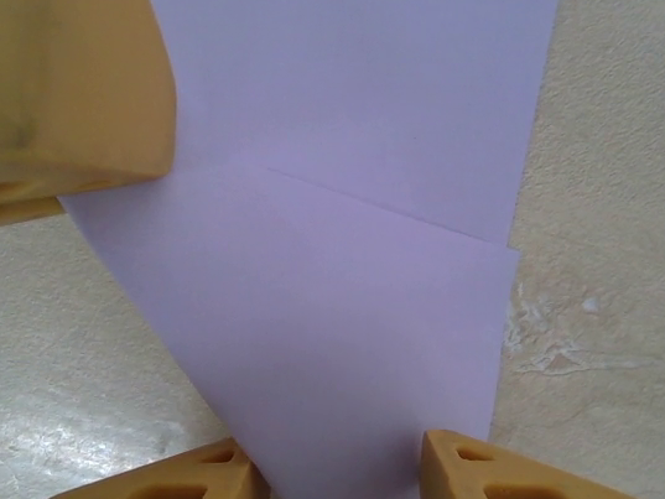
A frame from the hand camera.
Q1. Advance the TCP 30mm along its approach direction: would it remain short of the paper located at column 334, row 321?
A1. Nope

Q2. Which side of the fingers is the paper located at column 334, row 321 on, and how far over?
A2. Left by 3mm

